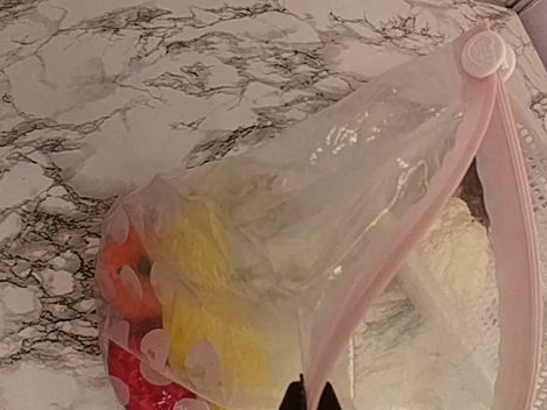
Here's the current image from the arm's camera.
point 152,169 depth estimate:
13.9 in
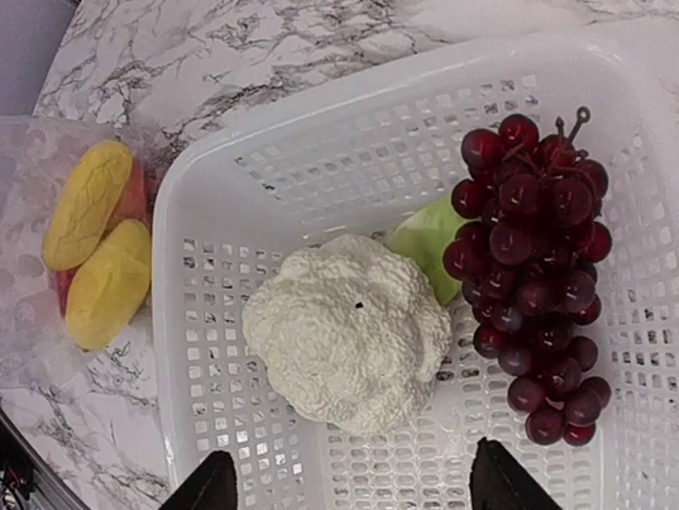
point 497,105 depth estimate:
7.9 in
